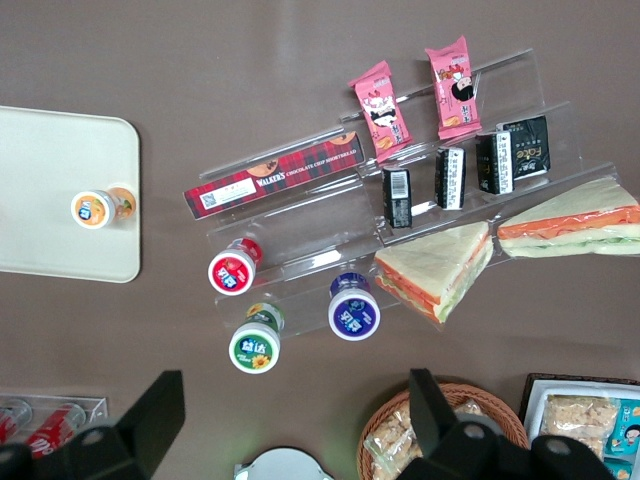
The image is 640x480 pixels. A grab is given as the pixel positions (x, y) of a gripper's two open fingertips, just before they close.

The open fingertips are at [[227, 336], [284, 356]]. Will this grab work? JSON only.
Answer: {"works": true}

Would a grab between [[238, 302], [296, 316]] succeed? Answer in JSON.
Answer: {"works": false, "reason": "slips"}

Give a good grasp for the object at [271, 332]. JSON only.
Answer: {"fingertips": [[228, 328], [288, 350]]}

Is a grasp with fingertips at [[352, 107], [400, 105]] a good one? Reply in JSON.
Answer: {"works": true}

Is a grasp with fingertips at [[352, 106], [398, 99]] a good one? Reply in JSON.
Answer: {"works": true}

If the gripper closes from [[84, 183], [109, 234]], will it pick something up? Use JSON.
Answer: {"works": true}

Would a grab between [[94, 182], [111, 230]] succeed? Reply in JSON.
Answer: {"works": true}

